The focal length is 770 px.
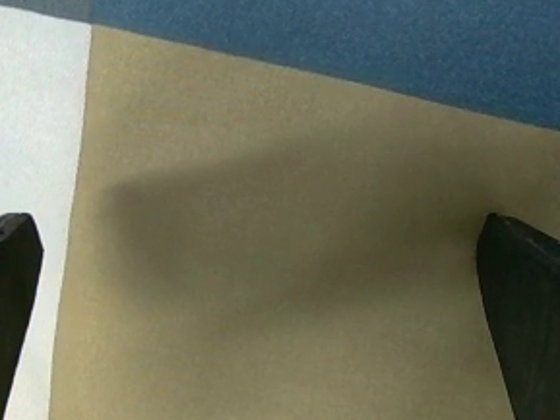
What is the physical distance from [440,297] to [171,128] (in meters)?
0.066

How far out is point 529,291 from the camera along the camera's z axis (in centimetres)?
12.5

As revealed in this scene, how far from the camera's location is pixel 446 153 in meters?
0.148

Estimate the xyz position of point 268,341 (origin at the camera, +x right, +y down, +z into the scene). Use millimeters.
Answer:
(-3, 28, 167)

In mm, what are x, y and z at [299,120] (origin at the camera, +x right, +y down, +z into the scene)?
(4, -18, 155)

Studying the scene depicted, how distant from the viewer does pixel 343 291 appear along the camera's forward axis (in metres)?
0.160

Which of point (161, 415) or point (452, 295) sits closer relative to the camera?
point (452, 295)

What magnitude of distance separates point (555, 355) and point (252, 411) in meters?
0.076

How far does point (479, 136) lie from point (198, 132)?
5.7 cm

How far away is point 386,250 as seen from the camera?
156 mm

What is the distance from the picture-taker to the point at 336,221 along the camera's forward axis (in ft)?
0.516

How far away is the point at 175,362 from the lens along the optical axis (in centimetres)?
17.4

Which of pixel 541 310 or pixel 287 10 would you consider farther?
pixel 287 10

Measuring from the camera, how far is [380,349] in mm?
161

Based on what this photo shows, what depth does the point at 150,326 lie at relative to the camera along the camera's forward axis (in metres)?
0.173

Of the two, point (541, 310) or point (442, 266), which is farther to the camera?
point (442, 266)

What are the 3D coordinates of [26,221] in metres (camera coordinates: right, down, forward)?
(-0.048, 0.002, 0.143)

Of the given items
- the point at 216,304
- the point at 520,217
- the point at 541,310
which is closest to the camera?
the point at 541,310

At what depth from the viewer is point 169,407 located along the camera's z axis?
176 mm

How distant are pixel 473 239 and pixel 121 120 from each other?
0.078 m

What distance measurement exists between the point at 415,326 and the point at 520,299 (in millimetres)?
32

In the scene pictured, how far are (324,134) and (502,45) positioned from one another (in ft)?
0.126

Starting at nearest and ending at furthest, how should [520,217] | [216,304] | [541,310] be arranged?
[541,310] < [520,217] < [216,304]
